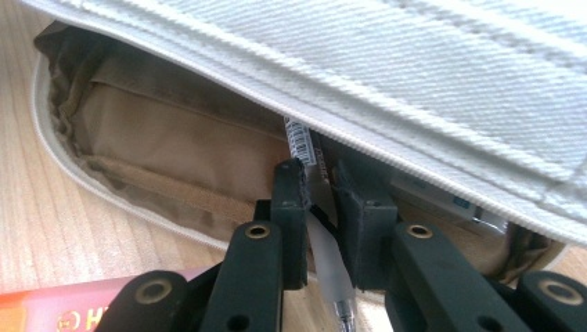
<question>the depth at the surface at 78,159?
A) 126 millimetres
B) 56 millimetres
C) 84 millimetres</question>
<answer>A</answer>
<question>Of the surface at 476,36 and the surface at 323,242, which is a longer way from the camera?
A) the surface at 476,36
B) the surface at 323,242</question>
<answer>B</answer>
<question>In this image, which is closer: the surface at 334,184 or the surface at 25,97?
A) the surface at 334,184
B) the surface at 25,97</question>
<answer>A</answer>
